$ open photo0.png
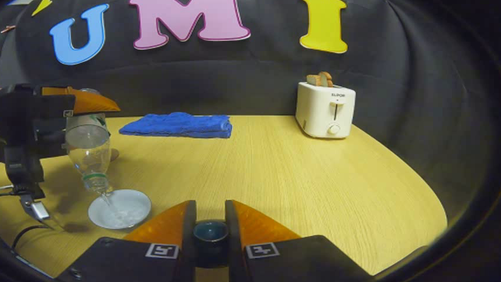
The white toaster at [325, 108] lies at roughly 45.5 centimeters from the camera.
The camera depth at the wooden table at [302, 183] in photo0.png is 31.8 centimeters.
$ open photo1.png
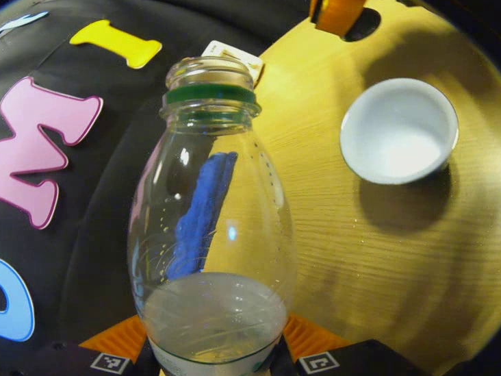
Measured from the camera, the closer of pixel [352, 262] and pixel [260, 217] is pixel [260, 217].
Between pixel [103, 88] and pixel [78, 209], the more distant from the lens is pixel [103, 88].
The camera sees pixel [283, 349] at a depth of 7.5 centimeters.
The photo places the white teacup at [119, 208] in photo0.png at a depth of 18.6 centimeters.
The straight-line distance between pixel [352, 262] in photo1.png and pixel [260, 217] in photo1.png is 13.4 centimeters.
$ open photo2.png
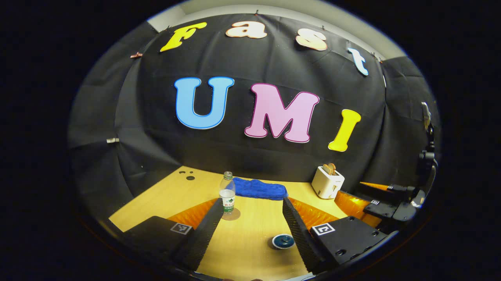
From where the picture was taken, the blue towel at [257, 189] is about 49.6 centimeters away.
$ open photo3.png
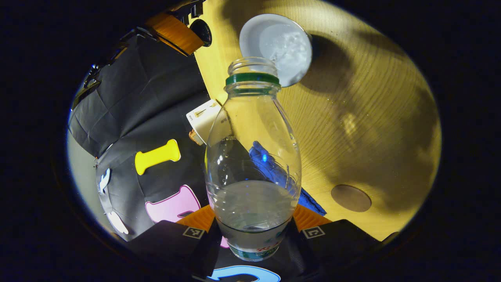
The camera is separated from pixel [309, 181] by 27.4 centimeters.
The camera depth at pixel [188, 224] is 6.9 centimeters.
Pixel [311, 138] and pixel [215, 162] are 15.7 centimeters apart.
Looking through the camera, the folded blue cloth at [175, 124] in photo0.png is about 51.9 centimeters away.
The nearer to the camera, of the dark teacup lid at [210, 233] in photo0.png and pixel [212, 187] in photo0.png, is the dark teacup lid at [210, 233] in photo0.png.
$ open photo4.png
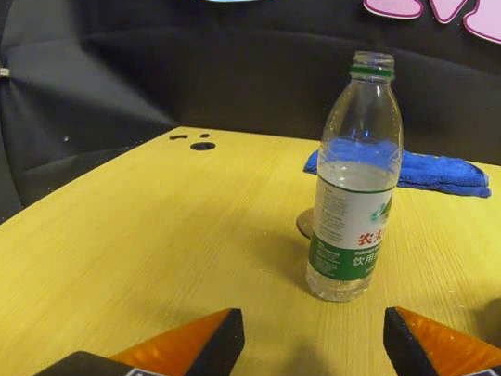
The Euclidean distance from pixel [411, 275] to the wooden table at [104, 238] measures 36.1 centimeters.
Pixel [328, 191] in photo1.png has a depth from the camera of 21.2 centimeters.
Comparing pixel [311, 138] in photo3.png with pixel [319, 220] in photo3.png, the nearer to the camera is pixel [319, 220] in photo3.png.
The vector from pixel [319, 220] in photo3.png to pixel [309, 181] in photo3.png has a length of 22.8 centimeters.
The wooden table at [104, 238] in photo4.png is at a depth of 33.6 centimeters.
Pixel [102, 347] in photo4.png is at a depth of 19.8 centimeters.
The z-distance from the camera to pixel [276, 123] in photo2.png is 49.3 centimeters.
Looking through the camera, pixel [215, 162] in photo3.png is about 7.6 centimeters away.
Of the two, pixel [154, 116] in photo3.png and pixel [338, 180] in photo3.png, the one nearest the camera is pixel [338, 180] in photo3.png.
